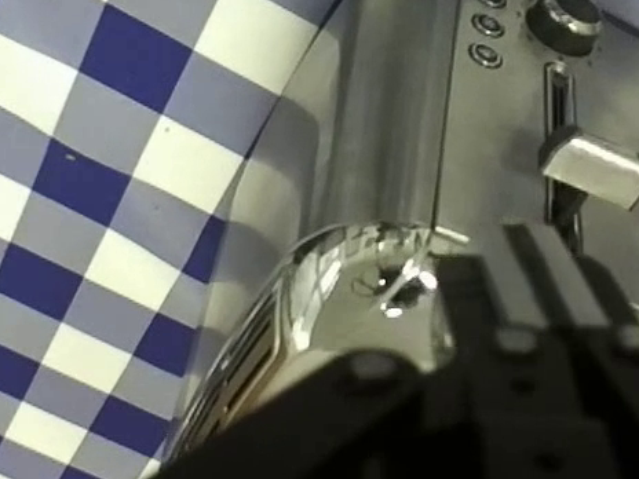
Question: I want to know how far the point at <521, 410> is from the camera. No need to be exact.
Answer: 0.11 metres

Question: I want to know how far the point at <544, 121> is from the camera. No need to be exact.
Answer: 0.33 metres

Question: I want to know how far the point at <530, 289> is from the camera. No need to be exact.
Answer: 0.15 metres

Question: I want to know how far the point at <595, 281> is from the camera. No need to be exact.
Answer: 0.15 metres

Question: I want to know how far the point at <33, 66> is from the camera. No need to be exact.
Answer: 0.47 metres

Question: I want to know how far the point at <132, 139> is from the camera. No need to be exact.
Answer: 0.49 metres

